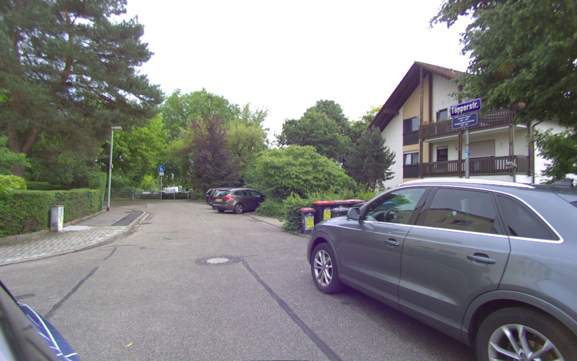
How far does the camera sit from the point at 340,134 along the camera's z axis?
38.8m

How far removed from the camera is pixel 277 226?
40.7ft

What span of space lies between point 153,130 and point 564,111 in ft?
92.7

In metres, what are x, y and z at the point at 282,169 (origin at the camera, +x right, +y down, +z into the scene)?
(-0.07, -0.55, 17.52)

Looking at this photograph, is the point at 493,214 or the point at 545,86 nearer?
the point at 493,214

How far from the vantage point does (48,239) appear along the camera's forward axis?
26.4ft

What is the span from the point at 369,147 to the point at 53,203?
679 inches

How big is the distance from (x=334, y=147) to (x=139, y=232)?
1236 inches

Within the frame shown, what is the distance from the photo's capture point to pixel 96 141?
1795 centimetres

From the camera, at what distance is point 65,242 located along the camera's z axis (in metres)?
7.97

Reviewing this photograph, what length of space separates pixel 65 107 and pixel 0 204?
12.3 metres

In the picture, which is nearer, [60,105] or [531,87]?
[531,87]

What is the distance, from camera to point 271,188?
1870 centimetres

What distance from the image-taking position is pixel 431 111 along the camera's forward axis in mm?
23508

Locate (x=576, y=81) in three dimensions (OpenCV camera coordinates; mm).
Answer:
(4006, -1297, 4110)

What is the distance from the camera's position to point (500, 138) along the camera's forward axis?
18907 mm

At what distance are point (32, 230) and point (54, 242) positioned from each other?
0.93 metres

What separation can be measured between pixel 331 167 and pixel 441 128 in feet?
30.0

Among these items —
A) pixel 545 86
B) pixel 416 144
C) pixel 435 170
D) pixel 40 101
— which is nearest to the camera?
pixel 545 86

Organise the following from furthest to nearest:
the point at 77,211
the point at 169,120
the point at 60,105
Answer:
the point at 169,120 → the point at 60,105 → the point at 77,211

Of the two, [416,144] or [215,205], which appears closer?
[215,205]

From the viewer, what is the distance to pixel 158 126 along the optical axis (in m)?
28.5

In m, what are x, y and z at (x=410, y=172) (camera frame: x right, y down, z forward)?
(10.70, -0.59, 25.44)
